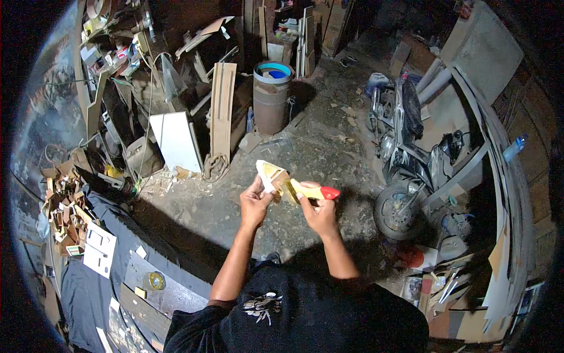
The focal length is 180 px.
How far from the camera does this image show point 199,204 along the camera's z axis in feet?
4.817

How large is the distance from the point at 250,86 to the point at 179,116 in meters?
0.792

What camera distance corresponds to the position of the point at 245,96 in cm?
156.6

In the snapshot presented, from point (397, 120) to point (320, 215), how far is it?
5.169 feet

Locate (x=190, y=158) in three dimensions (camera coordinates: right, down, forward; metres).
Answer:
(-0.862, -0.200, 1.441)

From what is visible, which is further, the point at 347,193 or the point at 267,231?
the point at 347,193

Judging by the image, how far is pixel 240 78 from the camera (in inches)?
61.38

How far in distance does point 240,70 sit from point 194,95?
124.1cm

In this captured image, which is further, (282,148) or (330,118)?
(330,118)

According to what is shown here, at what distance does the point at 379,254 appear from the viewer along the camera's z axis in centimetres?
144.5

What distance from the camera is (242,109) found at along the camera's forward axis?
1.586 m

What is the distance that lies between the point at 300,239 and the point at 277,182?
1059 millimetres

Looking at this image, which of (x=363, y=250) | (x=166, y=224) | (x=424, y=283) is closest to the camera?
(x=424, y=283)

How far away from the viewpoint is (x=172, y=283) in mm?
583

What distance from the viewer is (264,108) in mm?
1505

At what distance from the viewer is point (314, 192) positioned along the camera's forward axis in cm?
38.5

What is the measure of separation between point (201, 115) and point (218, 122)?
0.171 meters

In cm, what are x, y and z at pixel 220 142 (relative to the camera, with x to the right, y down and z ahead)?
(-59.3, -33.7, 149.6)

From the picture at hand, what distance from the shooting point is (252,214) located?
1.423ft

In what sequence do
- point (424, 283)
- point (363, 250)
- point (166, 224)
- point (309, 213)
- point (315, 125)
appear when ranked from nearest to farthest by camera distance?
point (309, 213) < point (424, 283) < point (166, 224) < point (363, 250) < point (315, 125)

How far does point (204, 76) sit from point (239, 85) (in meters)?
0.466

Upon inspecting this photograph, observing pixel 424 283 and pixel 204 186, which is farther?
pixel 204 186

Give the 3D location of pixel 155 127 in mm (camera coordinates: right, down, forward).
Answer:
(-1047, -429, 1112)
